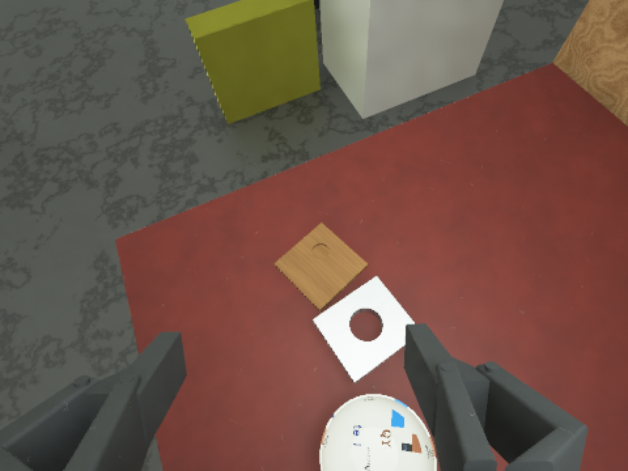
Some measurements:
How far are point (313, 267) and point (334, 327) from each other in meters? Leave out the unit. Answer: 0.083
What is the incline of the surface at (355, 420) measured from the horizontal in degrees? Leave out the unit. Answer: 34
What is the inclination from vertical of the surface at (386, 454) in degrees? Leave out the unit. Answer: 90
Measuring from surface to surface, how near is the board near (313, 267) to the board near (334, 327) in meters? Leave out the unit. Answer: 0.007
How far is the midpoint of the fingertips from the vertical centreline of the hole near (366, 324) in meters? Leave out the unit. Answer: 0.083
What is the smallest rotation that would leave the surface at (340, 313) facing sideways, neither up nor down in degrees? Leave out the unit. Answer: 90
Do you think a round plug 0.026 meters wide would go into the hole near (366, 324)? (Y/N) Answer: Y
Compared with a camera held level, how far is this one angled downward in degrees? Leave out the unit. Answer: 63
